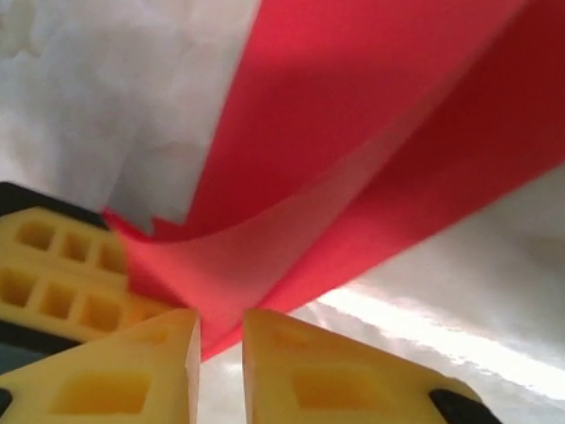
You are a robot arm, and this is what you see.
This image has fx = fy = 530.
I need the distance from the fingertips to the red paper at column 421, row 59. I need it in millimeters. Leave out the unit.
65
